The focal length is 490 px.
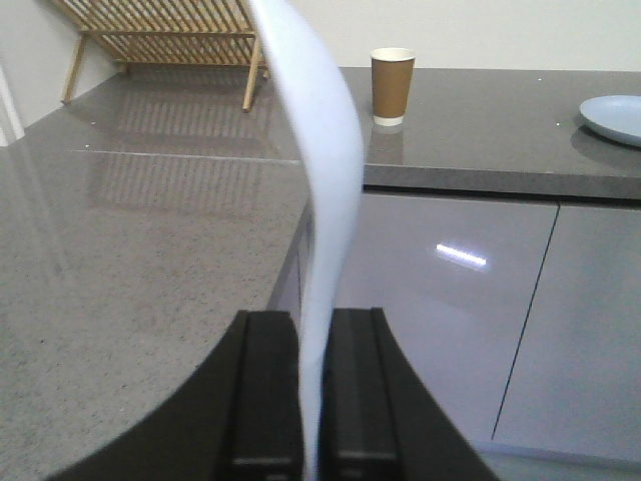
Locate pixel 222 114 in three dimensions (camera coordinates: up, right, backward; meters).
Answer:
(0.224, -0.185, -1.053)

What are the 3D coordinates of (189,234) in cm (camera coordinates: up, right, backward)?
(-2.1, -16.7, -68.9)

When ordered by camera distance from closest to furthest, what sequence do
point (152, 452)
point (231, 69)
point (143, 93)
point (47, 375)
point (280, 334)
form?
point (152, 452) → point (280, 334) → point (47, 375) → point (143, 93) → point (231, 69)

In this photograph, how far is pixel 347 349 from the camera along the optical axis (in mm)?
97

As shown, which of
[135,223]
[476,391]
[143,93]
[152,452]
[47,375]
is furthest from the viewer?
[143,93]

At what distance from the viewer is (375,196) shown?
2.881ft

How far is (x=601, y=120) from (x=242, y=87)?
2.518ft

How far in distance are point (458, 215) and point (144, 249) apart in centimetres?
52.9

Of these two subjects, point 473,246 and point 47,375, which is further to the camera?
point 473,246

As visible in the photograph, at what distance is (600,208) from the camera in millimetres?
827

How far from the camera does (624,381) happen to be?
101.3 cm

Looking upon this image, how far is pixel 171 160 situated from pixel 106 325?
405mm

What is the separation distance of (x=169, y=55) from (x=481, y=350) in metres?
1.00

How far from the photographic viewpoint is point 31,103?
104.6cm

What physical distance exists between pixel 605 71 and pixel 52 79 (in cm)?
130.9

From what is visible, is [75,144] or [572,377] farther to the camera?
[572,377]

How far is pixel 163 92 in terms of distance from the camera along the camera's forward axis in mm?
1182

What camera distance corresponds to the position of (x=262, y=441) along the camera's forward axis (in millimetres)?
77

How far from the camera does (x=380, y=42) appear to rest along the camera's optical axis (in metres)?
1.28

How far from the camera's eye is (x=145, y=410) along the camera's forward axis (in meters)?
0.44

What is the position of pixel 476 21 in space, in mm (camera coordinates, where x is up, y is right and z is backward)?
(492, 411, -1235)

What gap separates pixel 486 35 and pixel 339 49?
36.9 centimetres

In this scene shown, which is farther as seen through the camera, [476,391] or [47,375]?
[476,391]
